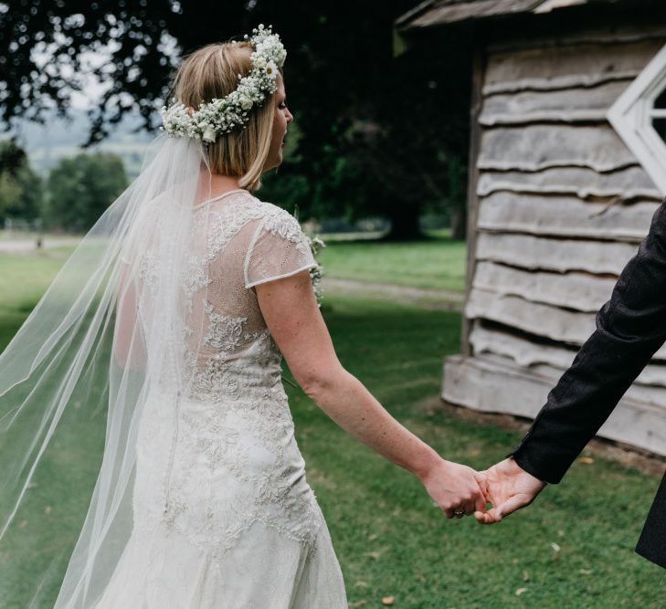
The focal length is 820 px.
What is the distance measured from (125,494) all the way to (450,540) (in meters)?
2.76

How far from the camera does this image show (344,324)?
44.8 feet

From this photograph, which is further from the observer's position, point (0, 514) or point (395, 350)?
point (395, 350)

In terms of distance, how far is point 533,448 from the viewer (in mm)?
2486

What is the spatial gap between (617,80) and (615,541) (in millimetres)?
3525

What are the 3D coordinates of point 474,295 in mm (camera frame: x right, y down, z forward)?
(1322, -85, 7664)

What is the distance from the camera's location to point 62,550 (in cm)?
317

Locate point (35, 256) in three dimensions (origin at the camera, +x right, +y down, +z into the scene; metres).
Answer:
(-12.30, -2.00, 33.91)

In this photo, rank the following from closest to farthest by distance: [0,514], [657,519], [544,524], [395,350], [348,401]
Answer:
[657,519]
[348,401]
[0,514]
[544,524]
[395,350]

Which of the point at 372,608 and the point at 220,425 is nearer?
the point at 220,425

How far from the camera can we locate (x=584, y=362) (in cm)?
228

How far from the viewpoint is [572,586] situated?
4359 mm

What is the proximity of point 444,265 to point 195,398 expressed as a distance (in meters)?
25.8

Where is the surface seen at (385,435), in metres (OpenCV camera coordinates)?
(0.16, 0.39, 2.46)

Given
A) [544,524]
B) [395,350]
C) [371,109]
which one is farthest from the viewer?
[371,109]

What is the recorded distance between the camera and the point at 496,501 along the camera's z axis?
112 inches

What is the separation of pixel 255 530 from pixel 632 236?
4681 mm

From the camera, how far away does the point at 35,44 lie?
39.8ft

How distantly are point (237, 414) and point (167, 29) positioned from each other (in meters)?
10.3

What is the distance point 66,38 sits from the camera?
1230cm

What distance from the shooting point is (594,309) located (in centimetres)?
653

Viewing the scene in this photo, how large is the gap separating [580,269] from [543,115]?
4.41ft

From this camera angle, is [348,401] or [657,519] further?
[348,401]
